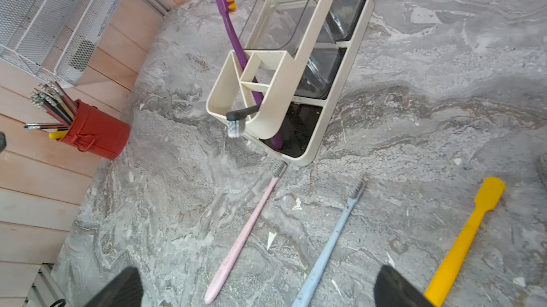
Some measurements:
The side of the gripper that the pink toothbrush located at column 218, row 280 is on is the left.
Along the camera's viewing axis, the pink toothbrush located at column 218, row 280 is 0.32 m out.
Measured left/right from the fingertips, the yellow brush located at column 494, row 186 sits 0.18 m right.
The yellow brush located at column 494, row 186 lies ahead of the gripper tips, along the gripper axis, by 0.10 m.
